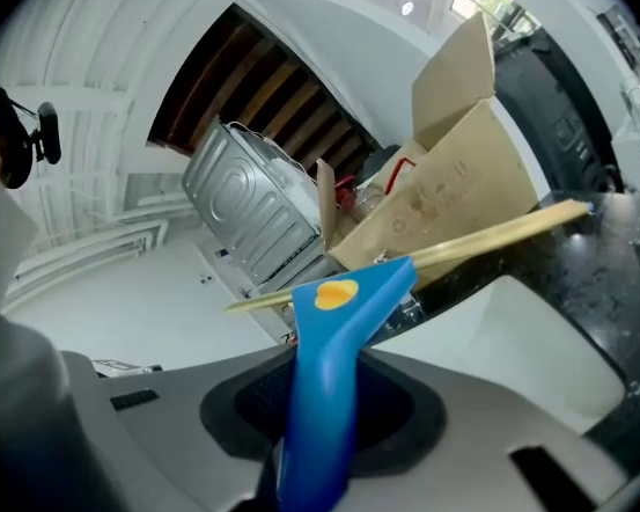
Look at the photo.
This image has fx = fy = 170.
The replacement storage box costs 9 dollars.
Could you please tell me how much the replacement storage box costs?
The replacement storage box costs 9 dollars.

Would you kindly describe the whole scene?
This is a wide, distorted view of an indoor space with white walls and a dark, shiny countertop. A blue piece with a yellow-orange mark is in front, with light wooden sticks across its top. Behind it are an open cardboard box, a silver metal object and dark wooden slats.

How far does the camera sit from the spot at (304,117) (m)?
1.495 metres

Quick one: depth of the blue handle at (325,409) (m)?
0.073 metres

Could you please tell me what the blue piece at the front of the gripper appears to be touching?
Thin, light wooden sticks

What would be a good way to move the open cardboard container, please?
Support it from underneath with both sides held steady, so that nothing inside spills out of the open top.

